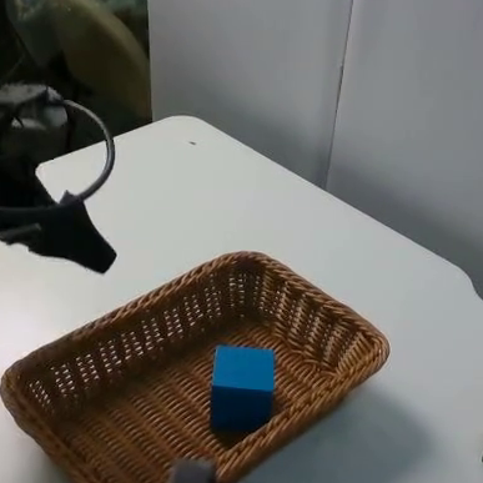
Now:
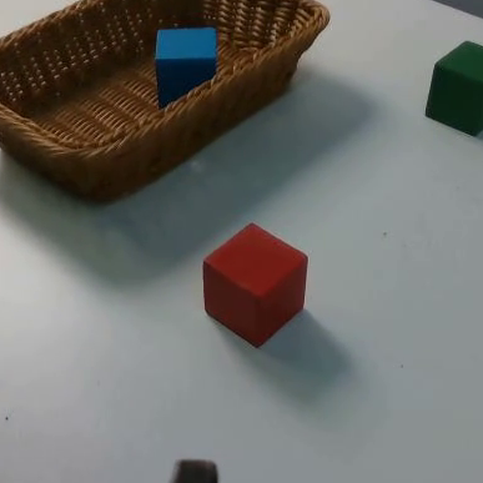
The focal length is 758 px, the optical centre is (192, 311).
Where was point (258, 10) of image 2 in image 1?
[316, 320]
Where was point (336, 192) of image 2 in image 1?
out of view
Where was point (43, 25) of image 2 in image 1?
[103, 326]
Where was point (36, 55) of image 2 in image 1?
[93, 352]
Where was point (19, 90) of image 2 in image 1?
[71, 387]
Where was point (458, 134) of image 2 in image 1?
out of view
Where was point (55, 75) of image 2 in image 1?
[108, 369]
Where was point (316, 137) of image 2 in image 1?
[368, 474]
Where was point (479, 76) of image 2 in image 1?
out of view
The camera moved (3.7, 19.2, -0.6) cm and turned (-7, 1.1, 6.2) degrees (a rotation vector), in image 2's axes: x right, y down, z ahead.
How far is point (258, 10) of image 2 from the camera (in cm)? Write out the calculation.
In image 1: (316, 320)
Lens distortion: small
Corrected for the turn = (316, 320) rotated by (7, -1.1, -6.2) degrees = (297, 215)
Shift in y = 215 - 10 = 205 px
Pixels from centre = 215 - 311 = -96 px
Depth = (focal length * move down - pixels from centre * move ahead) / shift = (758 * 19.2 - (-96) * (-0.6)) / 205 = (14553.6 - 57.6) / 205 = 14496 / 205 = 70.7 cm
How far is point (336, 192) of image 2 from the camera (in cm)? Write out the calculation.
In image 1: out of view, so can't triangulate
Estimated depth ~ 60.9 cm
